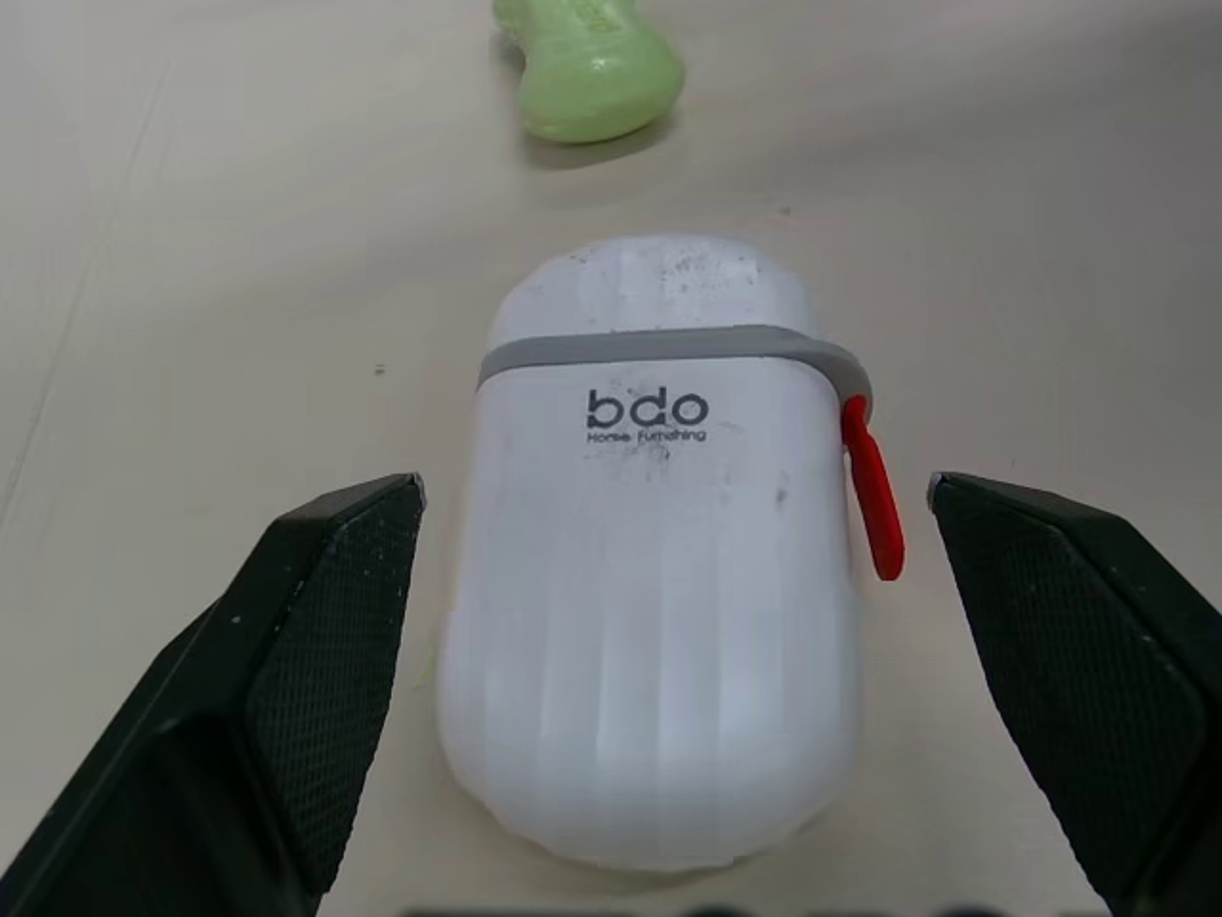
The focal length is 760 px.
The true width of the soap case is 6.7cm.
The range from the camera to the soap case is 11.6cm.
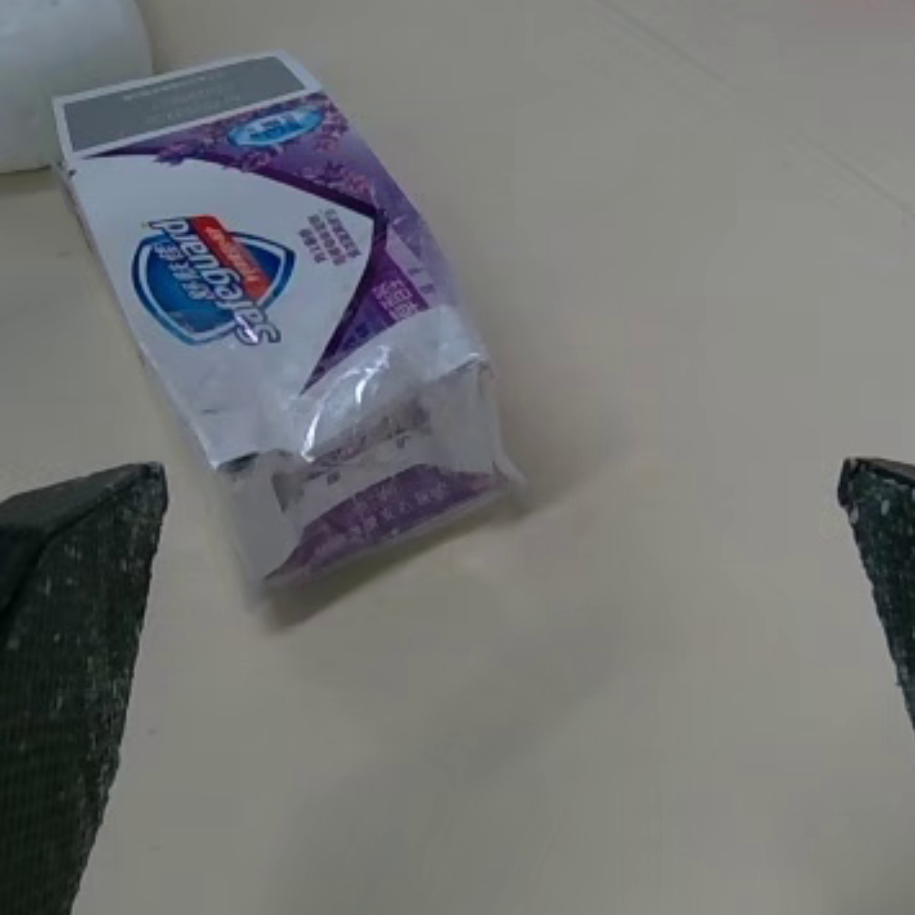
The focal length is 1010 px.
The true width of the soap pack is 5.7cm.
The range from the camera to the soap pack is 18.0cm.
